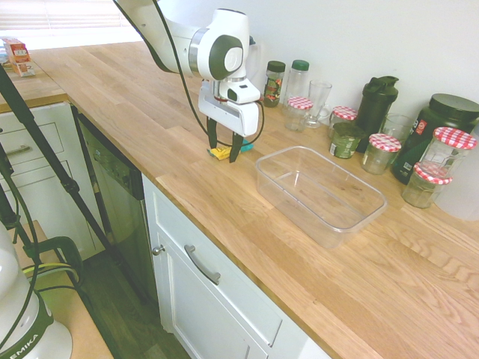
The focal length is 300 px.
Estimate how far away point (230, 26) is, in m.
0.584
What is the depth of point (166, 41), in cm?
57.5
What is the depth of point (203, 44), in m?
0.548
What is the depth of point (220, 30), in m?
0.565
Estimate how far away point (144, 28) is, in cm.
52.0
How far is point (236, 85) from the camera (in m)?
0.666
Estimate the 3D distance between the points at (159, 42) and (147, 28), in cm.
4.6
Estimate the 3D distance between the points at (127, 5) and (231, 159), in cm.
41.7
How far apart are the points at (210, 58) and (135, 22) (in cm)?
14.0
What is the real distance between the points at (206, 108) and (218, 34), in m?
0.242
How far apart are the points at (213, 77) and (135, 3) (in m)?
0.196
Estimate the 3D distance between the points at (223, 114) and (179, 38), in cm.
20.9
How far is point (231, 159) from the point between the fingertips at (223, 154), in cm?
5.0
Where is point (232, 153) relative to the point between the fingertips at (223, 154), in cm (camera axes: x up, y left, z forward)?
-0.2, -2.6, -5.2
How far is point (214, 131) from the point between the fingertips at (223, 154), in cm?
6.8
